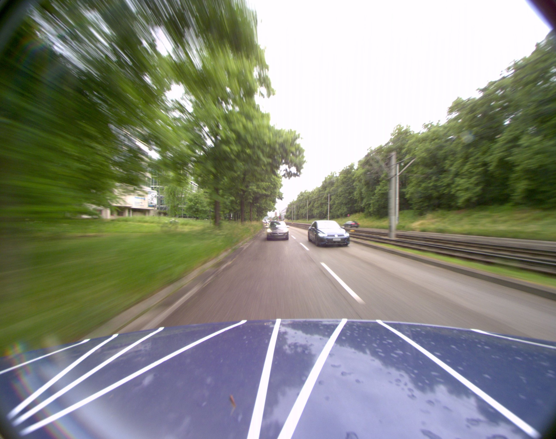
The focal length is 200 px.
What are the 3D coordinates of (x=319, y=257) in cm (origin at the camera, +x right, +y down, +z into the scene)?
(170, 154, 832)

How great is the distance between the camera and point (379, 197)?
40152 millimetres

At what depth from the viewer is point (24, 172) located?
7.84ft

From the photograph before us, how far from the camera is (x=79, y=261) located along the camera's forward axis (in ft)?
15.4

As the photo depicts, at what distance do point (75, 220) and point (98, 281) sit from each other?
0.96m

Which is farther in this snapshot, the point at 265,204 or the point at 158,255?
the point at 265,204

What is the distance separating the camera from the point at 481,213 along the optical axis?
22.1 metres

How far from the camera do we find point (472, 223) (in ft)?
70.4

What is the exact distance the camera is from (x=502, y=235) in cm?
1742

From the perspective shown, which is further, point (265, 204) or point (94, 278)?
point (265, 204)

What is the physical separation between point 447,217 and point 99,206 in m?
34.4

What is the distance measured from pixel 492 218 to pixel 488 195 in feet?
11.9

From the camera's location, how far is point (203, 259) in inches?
238

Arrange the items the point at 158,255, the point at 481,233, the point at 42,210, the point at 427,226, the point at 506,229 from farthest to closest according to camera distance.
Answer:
the point at 427,226 → the point at 481,233 → the point at 506,229 → the point at 158,255 → the point at 42,210

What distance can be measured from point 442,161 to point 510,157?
9298 mm

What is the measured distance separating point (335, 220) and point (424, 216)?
31360mm

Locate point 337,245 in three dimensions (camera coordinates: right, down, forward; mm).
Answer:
(3558, 1466, 11848)

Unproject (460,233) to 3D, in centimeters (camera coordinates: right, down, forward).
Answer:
(1967, 131, 2112)

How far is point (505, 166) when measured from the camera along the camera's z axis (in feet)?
66.9

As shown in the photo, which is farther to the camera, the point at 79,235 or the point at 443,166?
the point at 443,166

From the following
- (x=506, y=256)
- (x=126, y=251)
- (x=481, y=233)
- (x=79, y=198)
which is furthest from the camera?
(x=481, y=233)

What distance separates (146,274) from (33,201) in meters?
1.83

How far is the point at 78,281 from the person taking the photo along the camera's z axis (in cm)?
331
